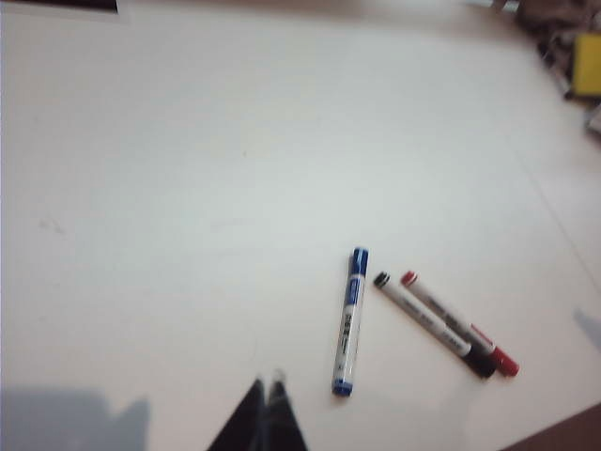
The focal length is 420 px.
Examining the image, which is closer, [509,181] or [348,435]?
[348,435]

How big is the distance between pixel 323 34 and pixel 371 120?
0.163 metres

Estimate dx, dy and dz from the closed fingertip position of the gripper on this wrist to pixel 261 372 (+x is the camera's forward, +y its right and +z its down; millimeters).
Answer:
(260, -30, 83)

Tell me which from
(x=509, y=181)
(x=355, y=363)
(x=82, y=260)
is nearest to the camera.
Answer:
(x=82, y=260)

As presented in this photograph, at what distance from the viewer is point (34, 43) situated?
1.448 feet

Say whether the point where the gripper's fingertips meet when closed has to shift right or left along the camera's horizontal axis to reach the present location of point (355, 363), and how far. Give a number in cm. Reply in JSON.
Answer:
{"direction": "right", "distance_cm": 5.2}

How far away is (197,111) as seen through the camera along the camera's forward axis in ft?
1.542

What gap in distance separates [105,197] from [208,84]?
0.623ft

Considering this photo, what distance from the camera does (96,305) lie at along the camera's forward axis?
1.107 feet

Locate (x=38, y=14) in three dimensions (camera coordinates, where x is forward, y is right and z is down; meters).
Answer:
(0.463, -0.293, -0.231)

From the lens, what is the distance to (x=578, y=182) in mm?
655

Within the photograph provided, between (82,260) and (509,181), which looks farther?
(509,181)

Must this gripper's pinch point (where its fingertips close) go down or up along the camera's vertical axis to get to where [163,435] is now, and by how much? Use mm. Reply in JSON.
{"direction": "down", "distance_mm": 113}

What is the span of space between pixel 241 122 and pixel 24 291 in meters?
0.270

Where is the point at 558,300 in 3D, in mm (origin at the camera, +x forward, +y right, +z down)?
(515, 300, 88)

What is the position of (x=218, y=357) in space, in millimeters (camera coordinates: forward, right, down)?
(349, -74, 107)

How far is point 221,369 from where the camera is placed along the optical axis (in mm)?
345

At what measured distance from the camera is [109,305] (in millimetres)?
341

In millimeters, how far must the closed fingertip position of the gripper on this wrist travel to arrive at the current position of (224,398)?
266

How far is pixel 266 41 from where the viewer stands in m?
0.569

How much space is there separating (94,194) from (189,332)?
0.498ft

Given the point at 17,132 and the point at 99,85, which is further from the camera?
the point at 99,85

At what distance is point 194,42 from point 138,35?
2.51 inches

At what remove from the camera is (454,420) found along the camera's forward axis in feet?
1.289

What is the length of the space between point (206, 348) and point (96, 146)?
21.9 cm

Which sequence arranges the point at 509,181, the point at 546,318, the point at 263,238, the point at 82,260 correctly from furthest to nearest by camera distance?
1. the point at 509,181
2. the point at 546,318
3. the point at 263,238
4. the point at 82,260

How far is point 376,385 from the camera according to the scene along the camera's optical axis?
15.09 inches
